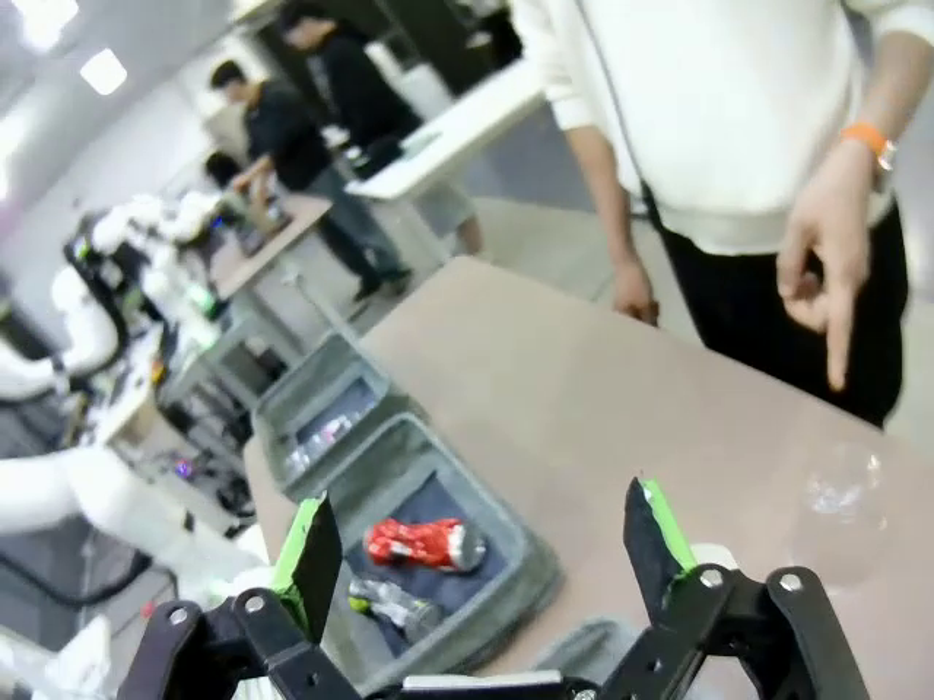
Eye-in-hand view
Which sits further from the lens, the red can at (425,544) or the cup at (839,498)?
The red can
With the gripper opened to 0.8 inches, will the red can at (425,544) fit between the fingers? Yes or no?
No
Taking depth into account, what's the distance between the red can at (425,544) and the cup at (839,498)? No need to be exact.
0.41 metres
